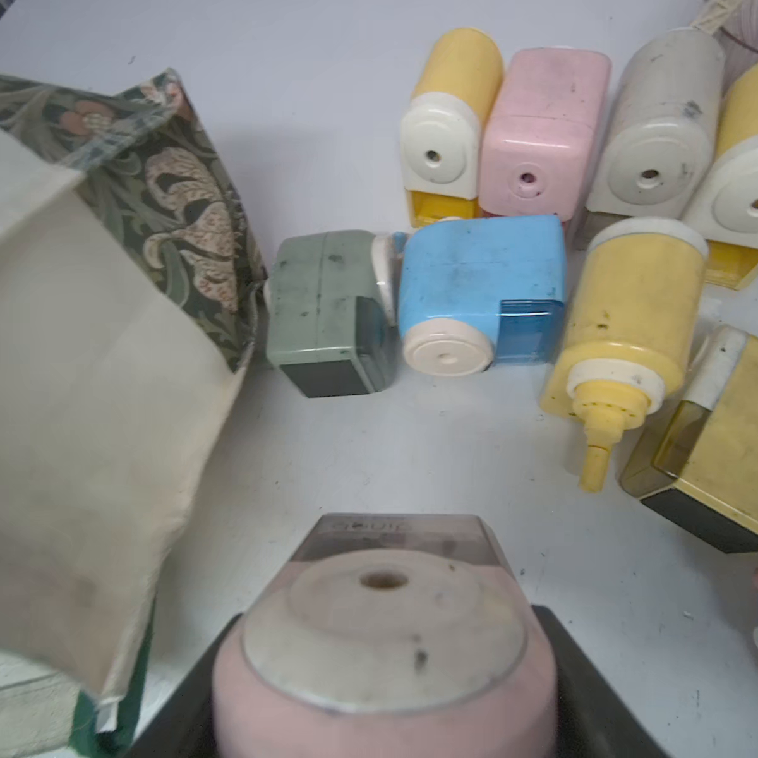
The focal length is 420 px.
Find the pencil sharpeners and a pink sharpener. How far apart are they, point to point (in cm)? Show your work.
Pencil sharpeners: pixel (481, 275), depth ~ 20.4 cm
Pink sharpener: pixel (375, 655), depth ~ 6.1 cm
Difference in the image plane ~ 10.6 cm
Depth difference = 20.4 - 6.1 = 14.3 cm
Total distance = sqrt(difference in the image plane**2 + depth difference**2) = sqrt(10.6**2 + 14.3**2) = 17.8 cm
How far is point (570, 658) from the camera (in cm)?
7.2
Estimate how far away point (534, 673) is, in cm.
6.4
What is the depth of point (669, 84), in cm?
19.0
